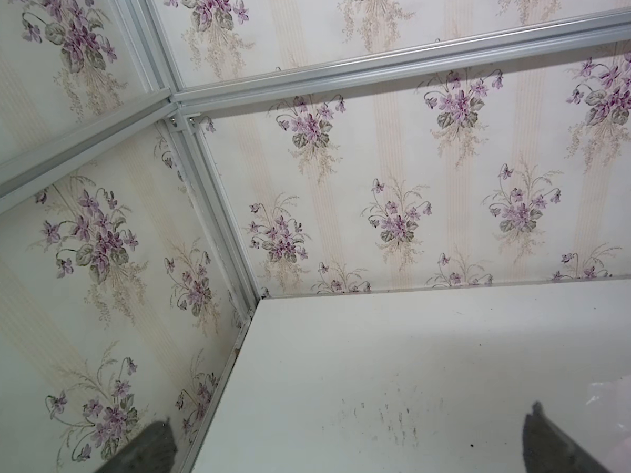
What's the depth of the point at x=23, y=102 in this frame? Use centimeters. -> 36.7
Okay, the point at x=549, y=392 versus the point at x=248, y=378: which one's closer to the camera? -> point at x=549, y=392
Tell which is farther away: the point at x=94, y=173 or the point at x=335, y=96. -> point at x=335, y=96
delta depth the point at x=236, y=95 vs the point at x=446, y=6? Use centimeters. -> 7.0
